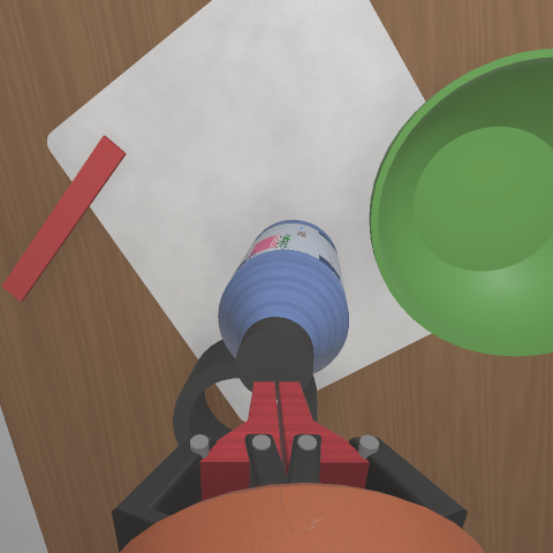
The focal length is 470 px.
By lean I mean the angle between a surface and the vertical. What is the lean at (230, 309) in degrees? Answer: roughly 31 deg
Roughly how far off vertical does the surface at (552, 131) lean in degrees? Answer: roughly 52 deg
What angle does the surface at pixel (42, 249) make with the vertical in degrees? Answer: roughly 90 deg
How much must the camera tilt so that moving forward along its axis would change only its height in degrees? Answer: roughly 17 deg
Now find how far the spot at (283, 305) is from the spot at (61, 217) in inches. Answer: roughly 8 inches
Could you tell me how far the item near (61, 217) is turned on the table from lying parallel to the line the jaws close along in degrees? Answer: roughly 51 deg
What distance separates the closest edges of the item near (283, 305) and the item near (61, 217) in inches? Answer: roughly 4 inches
